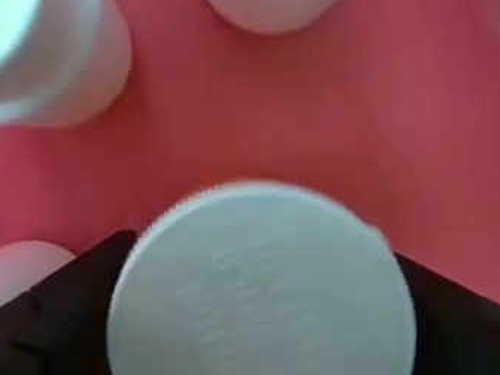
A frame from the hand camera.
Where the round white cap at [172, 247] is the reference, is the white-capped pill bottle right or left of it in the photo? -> right
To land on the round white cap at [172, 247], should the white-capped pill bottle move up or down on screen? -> up
